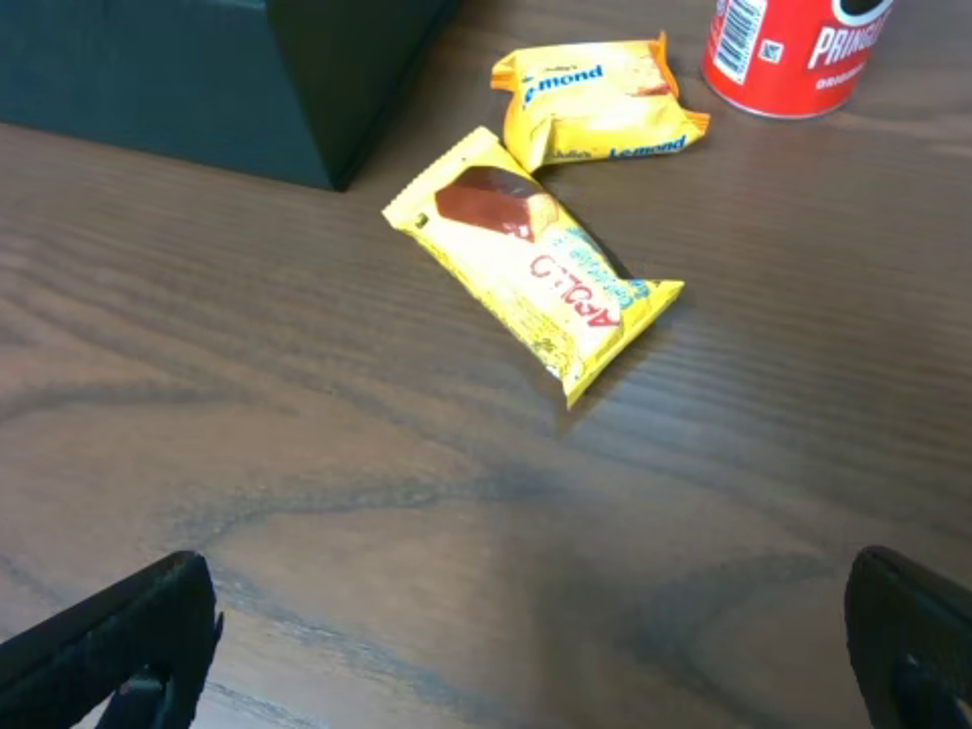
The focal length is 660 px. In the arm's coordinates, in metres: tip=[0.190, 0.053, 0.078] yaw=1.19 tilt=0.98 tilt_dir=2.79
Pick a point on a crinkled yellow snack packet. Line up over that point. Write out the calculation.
Crinkled yellow snack packet: pixel (474, 209)
Where the gripper would land: (534, 675)
Error right in the picture ≈ -0.021 m
Error up in the picture ≈ 0.146 m
Picture right, in the arm's axes = (cos(yaw), sin(yaw)) = (cos(1.19), sin(1.19)) = (0.372, 0.928)
Picture up, in the arm's axes = (-sin(yaw), cos(yaw)) = (-0.928, 0.372)
Move = error right · picture right + error up · picture up = -0.021 · (0.372, 0.928) + 0.146 · (-0.928, 0.372) = (-0.143, 0.035) m
Target = tip + move = (0.190, 0.053) + (-0.143, 0.035) = (0.047, 0.088) m
Length of the move = √((-0.143)² + 0.035²) = 0.147 m
Lined up already (within 0.02 m)? 0.147 ≥ 0.02, so no
